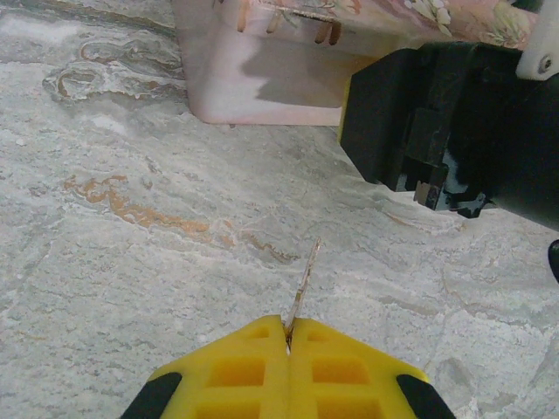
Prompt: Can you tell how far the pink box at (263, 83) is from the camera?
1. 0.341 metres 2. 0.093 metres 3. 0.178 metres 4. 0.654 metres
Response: 3

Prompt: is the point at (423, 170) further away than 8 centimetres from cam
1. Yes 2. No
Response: 1

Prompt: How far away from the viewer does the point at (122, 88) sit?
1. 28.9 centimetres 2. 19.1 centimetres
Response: 2

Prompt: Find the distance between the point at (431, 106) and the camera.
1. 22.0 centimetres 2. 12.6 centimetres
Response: 2

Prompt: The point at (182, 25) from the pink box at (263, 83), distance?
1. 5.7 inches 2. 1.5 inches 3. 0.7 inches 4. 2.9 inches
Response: 4

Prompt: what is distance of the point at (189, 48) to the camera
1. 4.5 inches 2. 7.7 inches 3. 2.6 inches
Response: 2

